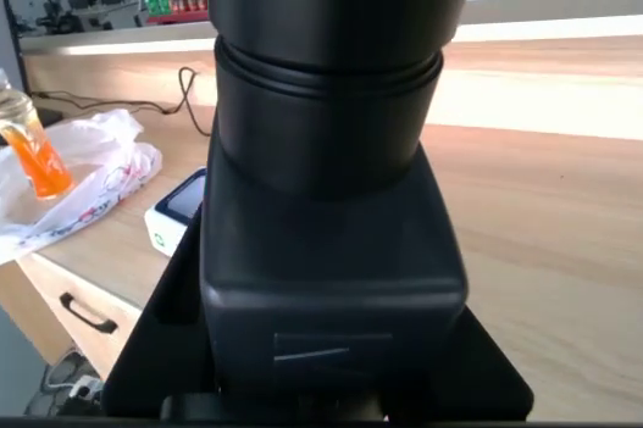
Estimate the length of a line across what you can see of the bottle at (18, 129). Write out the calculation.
Physical size ≈ 5.5 cm
Opposite edges: (5, 138), (37, 118)
Apparent size = √((37 - 5)² + (138 - 118)²) = 38 px
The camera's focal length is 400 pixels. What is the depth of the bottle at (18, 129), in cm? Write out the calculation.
Distance from the camera = focal length × physical size / apparent size = 400 × 5.5 / 38 = 57.9 cm
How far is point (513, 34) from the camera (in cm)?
43.2
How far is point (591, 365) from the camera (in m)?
0.28
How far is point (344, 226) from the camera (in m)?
0.07
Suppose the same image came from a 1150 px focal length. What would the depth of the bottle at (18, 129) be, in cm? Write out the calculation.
Distance from the camera = focal length × physical size / apparent size = 1150 × 5.5 / 38 = 166.4 cm
